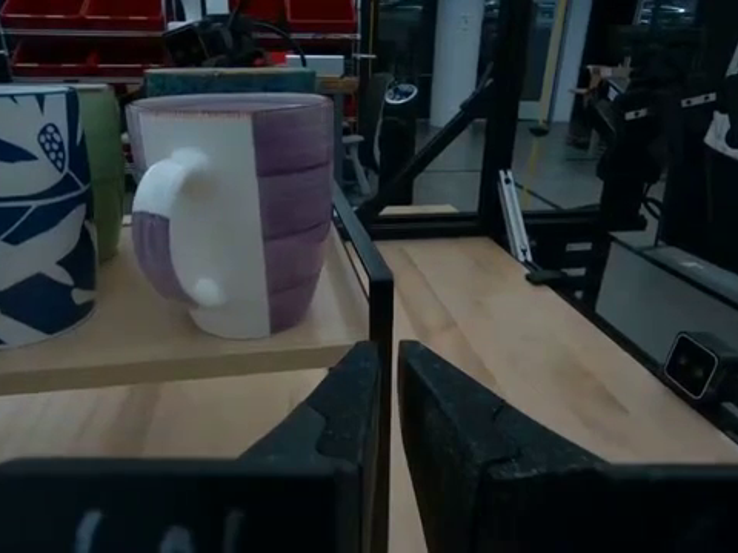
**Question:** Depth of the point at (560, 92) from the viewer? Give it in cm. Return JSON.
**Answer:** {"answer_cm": 460.1}

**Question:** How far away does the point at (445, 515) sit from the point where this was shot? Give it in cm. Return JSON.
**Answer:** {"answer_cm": 7.5}

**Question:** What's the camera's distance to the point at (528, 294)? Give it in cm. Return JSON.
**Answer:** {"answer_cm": 62.9}

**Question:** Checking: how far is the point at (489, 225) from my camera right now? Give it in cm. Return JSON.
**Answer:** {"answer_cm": 81.8}

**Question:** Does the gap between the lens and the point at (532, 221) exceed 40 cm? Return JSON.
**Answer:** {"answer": true}

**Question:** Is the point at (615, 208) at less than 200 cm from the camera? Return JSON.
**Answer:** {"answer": true}

